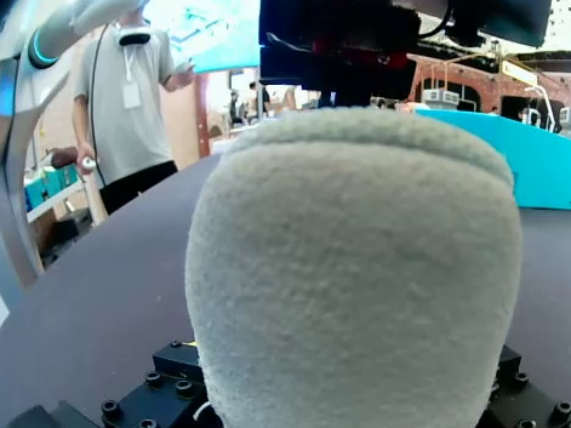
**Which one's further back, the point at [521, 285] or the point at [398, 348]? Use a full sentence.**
Measured from the camera, the farther of the point at [521, 285] and the point at [398, 348] is the point at [521, 285].

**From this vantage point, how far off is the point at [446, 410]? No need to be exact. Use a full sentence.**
The picture puts the point at [446, 410] at a depth of 31 mm.

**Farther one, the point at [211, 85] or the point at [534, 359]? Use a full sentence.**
As for the point at [211, 85] and the point at [534, 359], the farther away is the point at [211, 85].

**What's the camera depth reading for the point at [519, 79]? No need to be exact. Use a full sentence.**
In camera coordinates, the point at [519, 79] has a depth of 3242 mm.

